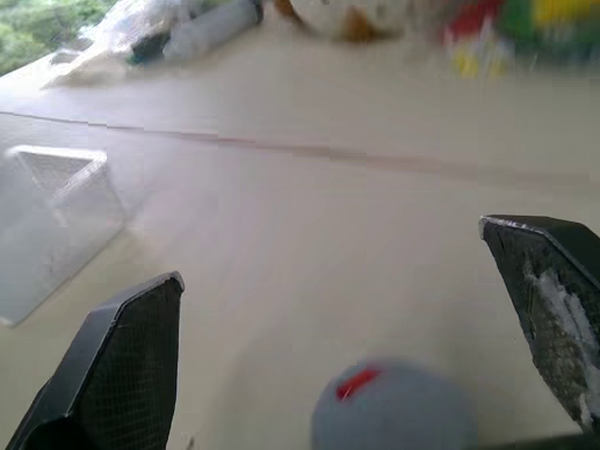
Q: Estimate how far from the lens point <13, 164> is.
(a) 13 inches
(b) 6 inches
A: a
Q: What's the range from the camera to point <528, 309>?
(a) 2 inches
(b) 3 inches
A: b
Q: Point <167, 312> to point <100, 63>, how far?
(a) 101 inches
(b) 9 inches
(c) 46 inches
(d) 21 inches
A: d
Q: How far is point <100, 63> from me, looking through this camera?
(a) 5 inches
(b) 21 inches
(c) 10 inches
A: b
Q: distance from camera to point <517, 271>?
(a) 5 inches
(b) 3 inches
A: b
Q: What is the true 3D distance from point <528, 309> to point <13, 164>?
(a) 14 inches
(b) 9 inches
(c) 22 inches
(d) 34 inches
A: a
